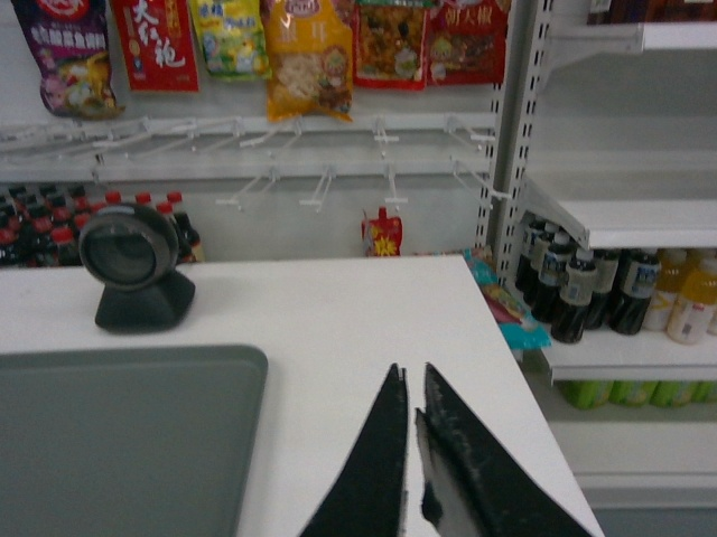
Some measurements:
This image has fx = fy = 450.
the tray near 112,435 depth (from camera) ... 36.4 cm
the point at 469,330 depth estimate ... 49.2 cm
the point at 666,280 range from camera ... 93.7 cm
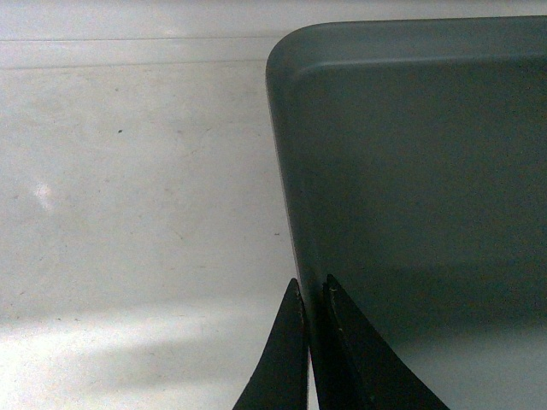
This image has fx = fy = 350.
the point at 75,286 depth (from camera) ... 18.3 cm
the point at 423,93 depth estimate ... 15.7 cm
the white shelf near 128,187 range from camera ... 21.9 cm
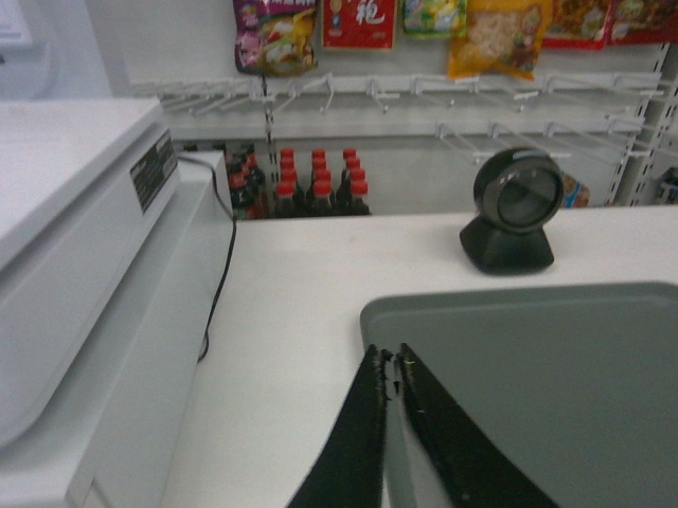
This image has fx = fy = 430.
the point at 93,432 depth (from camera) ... 18.8 cm
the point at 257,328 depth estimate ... 41.4 cm
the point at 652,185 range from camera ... 111.5 cm
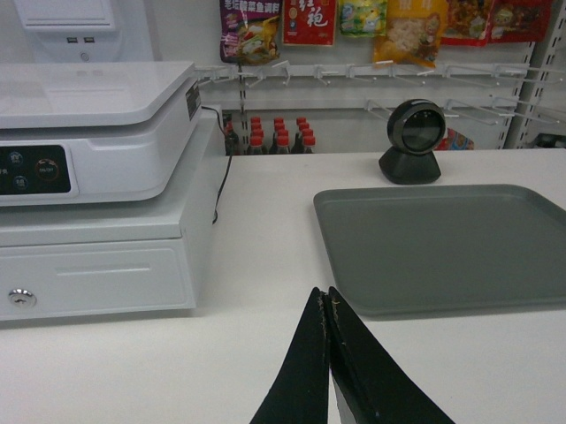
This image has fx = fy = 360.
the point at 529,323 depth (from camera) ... 34.1 cm
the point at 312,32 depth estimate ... 101.0 cm
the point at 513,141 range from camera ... 125.1 cm
